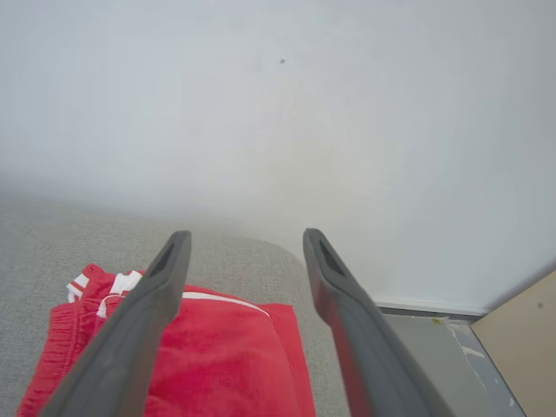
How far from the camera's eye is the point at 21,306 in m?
0.219

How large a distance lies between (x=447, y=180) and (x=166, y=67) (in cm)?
48.1

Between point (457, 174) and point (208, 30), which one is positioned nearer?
point (208, 30)

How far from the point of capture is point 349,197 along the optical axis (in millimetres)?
508

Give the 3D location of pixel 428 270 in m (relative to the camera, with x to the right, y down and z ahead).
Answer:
(0.343, 0.141, 0.661)

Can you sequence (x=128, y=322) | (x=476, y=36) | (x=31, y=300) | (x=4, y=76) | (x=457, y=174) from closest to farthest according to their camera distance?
(x=128, y=322) → (x=31, y=300) → (x=4, y=76) → (x=476, y=36) → (x=457, y=174)

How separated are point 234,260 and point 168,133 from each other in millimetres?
203

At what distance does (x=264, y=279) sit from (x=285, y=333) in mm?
100

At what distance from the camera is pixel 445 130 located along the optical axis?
1.516ft

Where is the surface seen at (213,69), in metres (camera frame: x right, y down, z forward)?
(-0.082, -0.176, 0.365)

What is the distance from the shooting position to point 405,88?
41.8cm

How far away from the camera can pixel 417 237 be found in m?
0.589

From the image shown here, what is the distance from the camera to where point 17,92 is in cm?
33.7

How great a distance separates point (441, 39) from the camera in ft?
1.285

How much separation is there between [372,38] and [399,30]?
3.5 cm

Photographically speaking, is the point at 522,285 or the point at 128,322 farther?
the point at 522,285

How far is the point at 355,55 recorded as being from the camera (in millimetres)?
385
